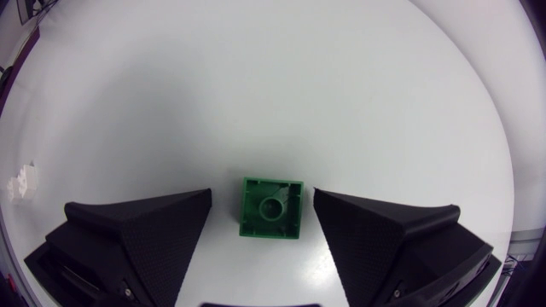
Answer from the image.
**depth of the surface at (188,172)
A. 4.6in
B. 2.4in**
A. 4.6in

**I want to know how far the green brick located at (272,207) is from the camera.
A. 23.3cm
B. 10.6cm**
B. 10.6cm

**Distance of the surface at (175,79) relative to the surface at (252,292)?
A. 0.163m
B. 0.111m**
A. 0.163m

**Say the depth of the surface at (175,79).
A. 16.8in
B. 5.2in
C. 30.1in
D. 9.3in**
B. 5.2in

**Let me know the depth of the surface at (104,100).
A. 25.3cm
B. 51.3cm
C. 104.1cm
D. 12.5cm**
D. 12.5cm

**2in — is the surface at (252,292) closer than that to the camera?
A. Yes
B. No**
B. No

